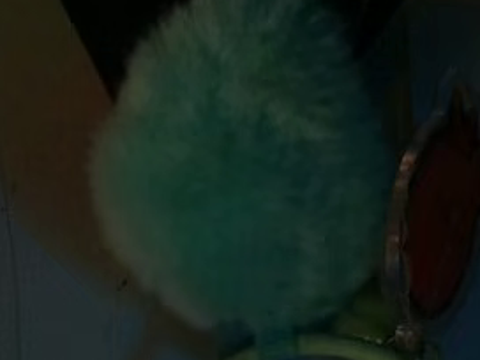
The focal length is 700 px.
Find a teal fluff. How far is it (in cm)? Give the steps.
Location: (244, 172)
Endpoints: (174, 9), (305, 326)
Size in pixels = √((305 - 174)² + (326 - 9)²) = 343 px
Real size ≈ 3.8 cm
Depth = focal length · real size / size in pixels = 700 · 3.8 / 343 = 7.8 cm
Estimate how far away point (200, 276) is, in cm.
7.9
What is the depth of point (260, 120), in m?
0.073
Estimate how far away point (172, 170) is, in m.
0.078
